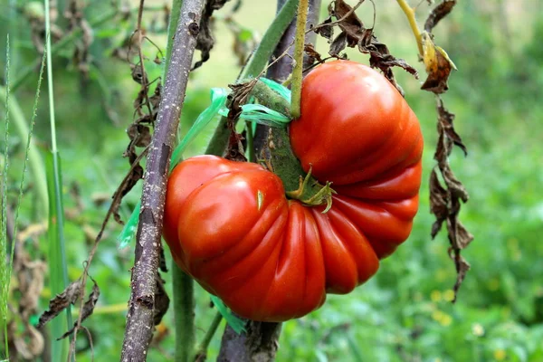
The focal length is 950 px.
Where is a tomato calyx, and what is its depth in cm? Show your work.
Location: (313, 192)
Edges: (287, 191), (331, 198)
Span in pixels = √((331 − 287)² + (198 − 191)²) = 45 px
True span ≈ 1.9 cm
Depth = focal length × true span / span in pixels = 950 × 1.9 / 45 = 40.1 cm
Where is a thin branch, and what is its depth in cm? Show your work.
Location: (94, 249)
Edges: (69, 359), (148, 146)
Span in pixels = √((148 − 69)² + (359 − 146)²) = 227 px
True span ≈ 10.1 cm
Depth = focal length × true span / span in pixels = 950 × 10.1 / 227 = 42.3 cm
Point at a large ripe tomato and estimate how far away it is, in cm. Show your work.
Location: (290, 233)
Edges: (200, 283), (414, 115)
Span in pixels = √((414 − 200)² + (283 − 115)²) = 272 px
True span ≈ 11.2 cm
Depth = focal length × true span / span in pixels = 950 × 11.2 / 272 = 39.1 cm
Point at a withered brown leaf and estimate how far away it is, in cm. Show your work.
Location: (85, 309)
Edges: (60, 339), (99, 288)
Span in pixels = √((99 − 60)² + (339 − 288)²) = 64 px
True span ≈ 2.8 cm
Depth = focal length × true span / span in pixels = 950 × 2.8 / 64 = 41.6 cm
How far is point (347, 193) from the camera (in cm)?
41.2
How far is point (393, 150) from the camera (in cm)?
39.4
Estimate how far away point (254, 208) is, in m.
0.383
